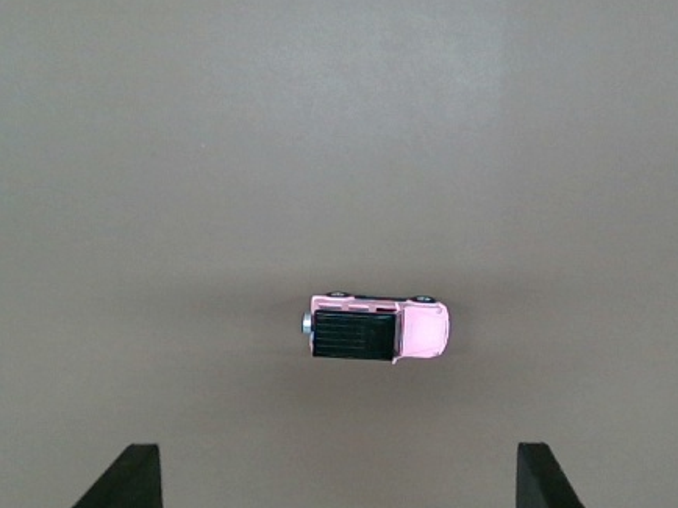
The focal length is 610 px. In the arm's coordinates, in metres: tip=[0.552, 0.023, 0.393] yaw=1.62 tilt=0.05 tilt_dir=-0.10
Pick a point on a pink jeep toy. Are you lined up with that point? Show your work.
Pink jeep toy: pixel (375, 329)
Where the gripper would land: (370, 232)
Offset right in the picture ~ 0.004 m
Offset up in the picture ~ -0.075 m
Picture right, in the arm's axes = (cos(yaw), sin(yaw)) = (cos(1.62), sin(1.62)) = (-0.049, 0.999)
Picture up, in the arm's axes = (-sin(yaw), cos(yaw)) = (-0.999, -0.049)
Move = offset right * picture right + offset up * picture up = 0.004 * (-0.049, 0.999) + (-0.075) * (-0.999, -0.049) = (0.075, 0.008) m
Target = tip + move = (0.552, 0.023) + (0.075, 0.008) = (0.627, 0.031) m
Length of the move = sqrt(0.075**2 + 0.008**2) = 0.075 m
Lined up (within 0.02 m)? 0.075 >= 0.02, so no
